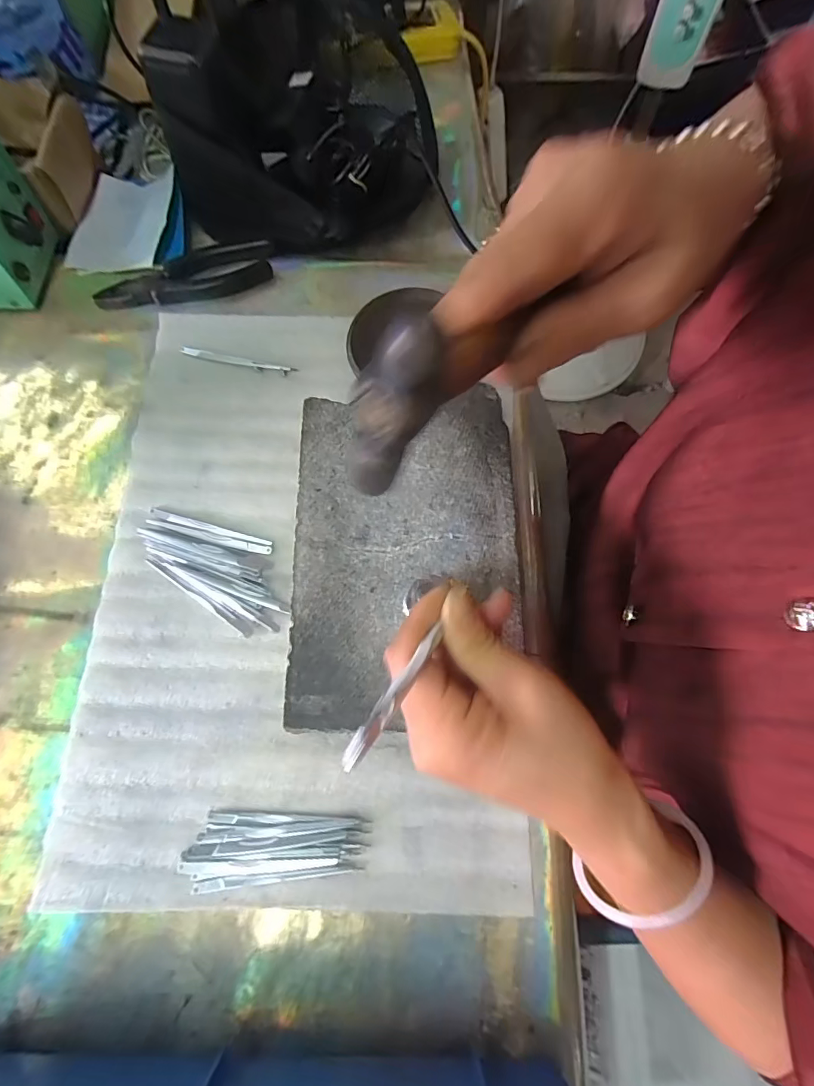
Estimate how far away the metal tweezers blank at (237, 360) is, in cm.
40.2
